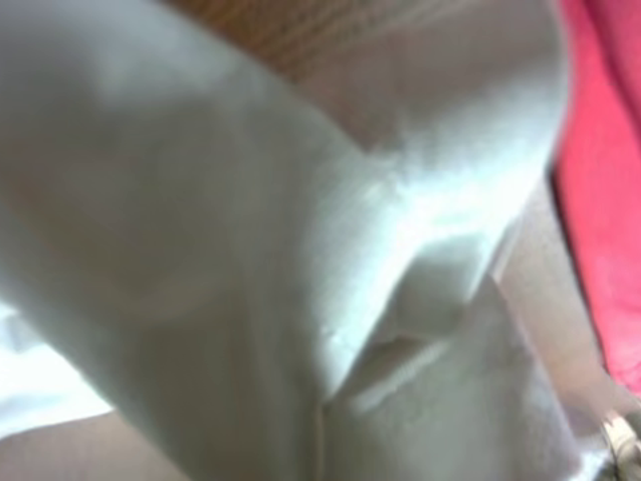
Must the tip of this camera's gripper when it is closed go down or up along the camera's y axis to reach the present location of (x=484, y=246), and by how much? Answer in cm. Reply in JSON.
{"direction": "up", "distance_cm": 3.2}

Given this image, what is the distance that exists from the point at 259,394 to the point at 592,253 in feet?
0.540

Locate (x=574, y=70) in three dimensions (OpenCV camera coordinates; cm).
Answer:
(8.2, -5.5, 14.1)

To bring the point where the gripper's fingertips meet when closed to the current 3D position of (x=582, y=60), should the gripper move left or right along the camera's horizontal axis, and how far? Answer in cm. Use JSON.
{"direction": "right", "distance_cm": 8.7}

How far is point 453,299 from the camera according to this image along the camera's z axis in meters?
0.186

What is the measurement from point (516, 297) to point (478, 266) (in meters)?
0.057

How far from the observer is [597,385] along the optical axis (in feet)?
1.022

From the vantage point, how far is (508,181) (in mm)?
161

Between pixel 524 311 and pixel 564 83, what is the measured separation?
0.132 meters

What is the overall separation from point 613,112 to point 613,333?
159mm

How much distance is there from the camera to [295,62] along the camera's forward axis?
13.1cm

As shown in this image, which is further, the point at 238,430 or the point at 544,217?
the point at 544,217

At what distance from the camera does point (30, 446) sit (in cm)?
24.4

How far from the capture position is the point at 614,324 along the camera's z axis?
25.1 cm

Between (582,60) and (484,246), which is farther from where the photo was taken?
(484,246)

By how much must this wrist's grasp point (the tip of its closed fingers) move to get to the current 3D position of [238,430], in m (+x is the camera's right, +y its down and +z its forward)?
(-0.026, 0.032, 0.056)

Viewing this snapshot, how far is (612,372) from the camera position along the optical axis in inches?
11.51

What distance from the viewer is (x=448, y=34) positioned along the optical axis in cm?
13.1

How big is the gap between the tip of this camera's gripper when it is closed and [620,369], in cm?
28.7

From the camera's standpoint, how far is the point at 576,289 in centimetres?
22.9

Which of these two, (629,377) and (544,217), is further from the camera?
(629,377)

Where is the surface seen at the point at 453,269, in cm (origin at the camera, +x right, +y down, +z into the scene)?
(5.5, 1.2, 18.2)

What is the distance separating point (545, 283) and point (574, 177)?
2.75 inches

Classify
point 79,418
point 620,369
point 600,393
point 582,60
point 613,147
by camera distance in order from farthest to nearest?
point 600,393, point 620,369, point 79,418, point 613,147, point 582,60

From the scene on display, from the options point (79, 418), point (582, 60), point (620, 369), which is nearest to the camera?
point (582, 60)

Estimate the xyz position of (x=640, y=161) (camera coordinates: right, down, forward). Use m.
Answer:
(0.125, -0.031, 0.172)

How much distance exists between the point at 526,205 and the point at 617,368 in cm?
18.2
